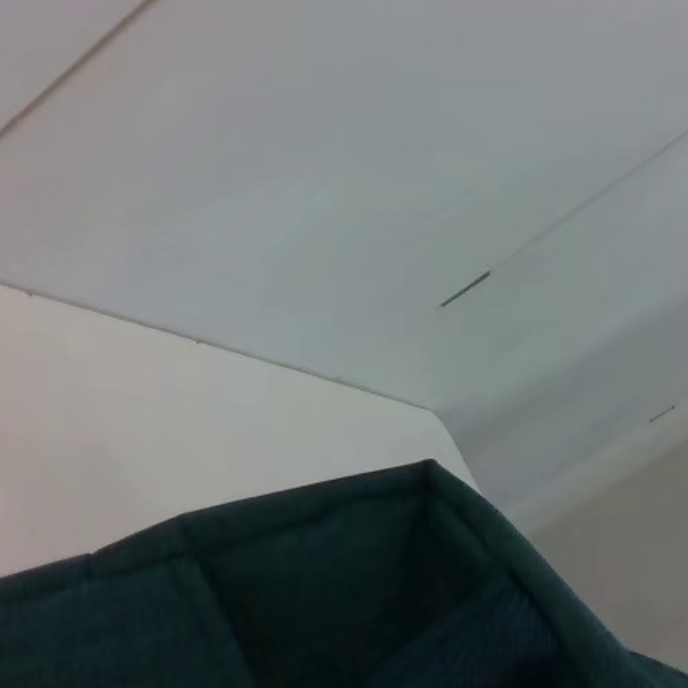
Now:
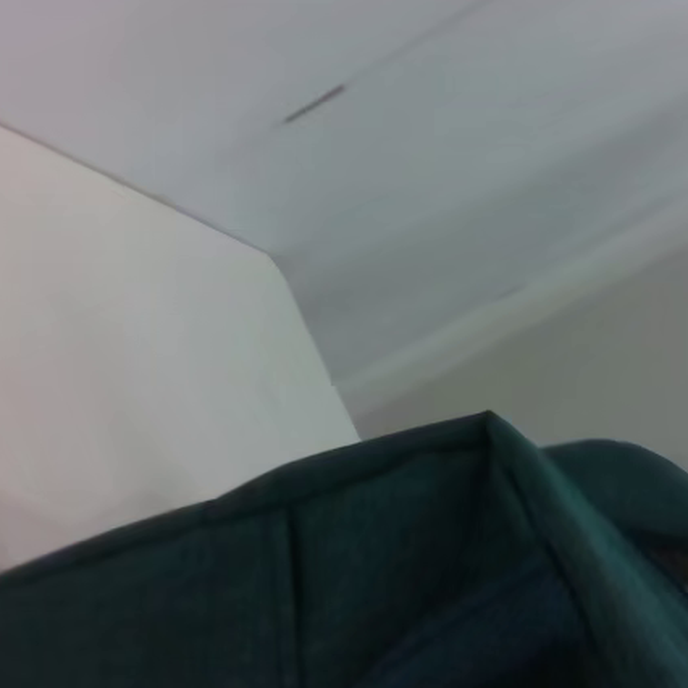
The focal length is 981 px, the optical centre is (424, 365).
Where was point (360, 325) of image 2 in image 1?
[519, 458]
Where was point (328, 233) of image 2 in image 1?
[483, 385]
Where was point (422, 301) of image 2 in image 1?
[576, 430]
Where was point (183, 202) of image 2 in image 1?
[357, 379]
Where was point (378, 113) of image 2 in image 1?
[520, 288]
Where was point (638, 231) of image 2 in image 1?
out of view
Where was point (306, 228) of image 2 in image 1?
[463, 384]
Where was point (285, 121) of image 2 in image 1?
[440, 306]
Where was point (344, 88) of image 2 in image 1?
[489, 273]
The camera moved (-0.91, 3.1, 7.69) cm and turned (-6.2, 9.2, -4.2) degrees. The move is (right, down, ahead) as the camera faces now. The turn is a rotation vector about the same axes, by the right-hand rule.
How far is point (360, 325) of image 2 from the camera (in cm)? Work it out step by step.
Same point in image 1: (519, 458)
Lens distortion: small
Corrected for the turn = (519, 458) rotated by (6.2, -9.2, 4.2) degrees = (358, 352)
Shift in y = 352 − 325 = 27 px
Pixels from centre = 352 − 365 = -13 px
Depth = (focal length × move down − pixels from centre × move ahead) ÷ shift = (981 × 3.1 − (-13) × 7.69) ÷ 27 = (3041.1 − (-99.97)) ÷ 27 = 3141.07 ÷ 27 = 116.3 cm
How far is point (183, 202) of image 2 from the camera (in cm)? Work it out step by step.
Same point in image 1: (357, 379)
Lens distortion: small
Corrected for the turn = (357, 379) rotated by (6.2, -9.2, 4.2) degrees = (198, 260)
Shift in y = 260 − 202 = 58 px
Pixels from centre = 260 − 365 = -105 px
Depth = (focal length × move down − pixels from centre × move ahead) ÷ shift = (981 × 3.1 − (-105) × 7.69) ÷ 58 = (3041.1 − (-807.45)) ÷ 58 = 3848.55 ÷ 58 = 66.4 cm
